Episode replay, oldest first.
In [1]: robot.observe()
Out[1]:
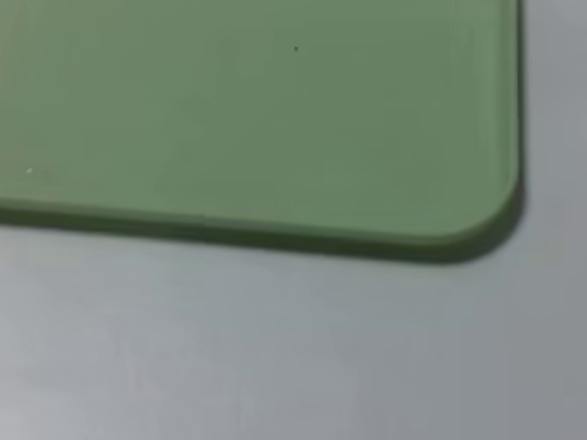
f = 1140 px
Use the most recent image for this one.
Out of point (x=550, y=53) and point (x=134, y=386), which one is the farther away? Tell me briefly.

It would be point (x=550, y=53).

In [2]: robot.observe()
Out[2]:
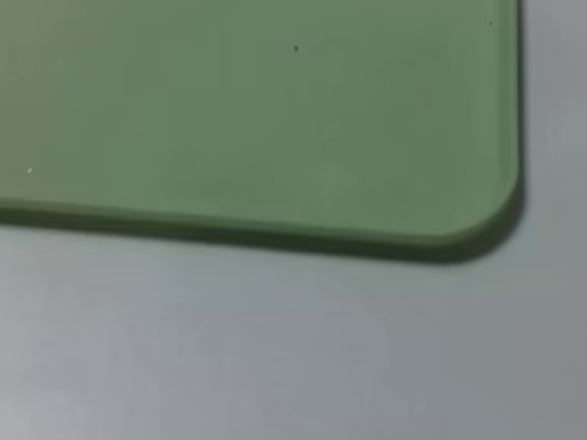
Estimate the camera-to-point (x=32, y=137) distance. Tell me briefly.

Depth: 40.6 centimetres.

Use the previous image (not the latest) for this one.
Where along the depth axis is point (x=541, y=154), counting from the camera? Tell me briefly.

Depth: 40.9 centimetres.

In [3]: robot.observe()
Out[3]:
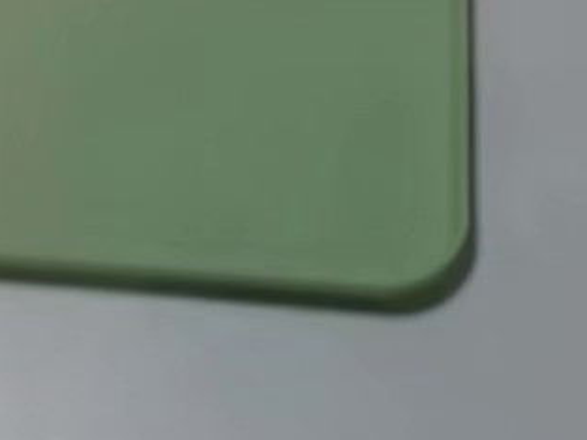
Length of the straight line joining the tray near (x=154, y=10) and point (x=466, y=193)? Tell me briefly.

That's roughly 14.9 centimetres.

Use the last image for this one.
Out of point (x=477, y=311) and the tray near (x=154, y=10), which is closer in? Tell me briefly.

The nearer one is point (x=477, y=311).

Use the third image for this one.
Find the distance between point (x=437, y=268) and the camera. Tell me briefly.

Depth: 39.4 centimetres.

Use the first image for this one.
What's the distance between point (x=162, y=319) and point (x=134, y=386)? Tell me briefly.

About 2.4 centimetres, straight-line.

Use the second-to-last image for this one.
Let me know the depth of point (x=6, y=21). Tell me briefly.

That's 43.2 centimetres.

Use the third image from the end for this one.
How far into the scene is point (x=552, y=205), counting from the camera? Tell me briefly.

Estimated at 39.8 centimetres.

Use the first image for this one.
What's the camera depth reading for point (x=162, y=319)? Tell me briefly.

Its depth is about 37.3 centimetres.

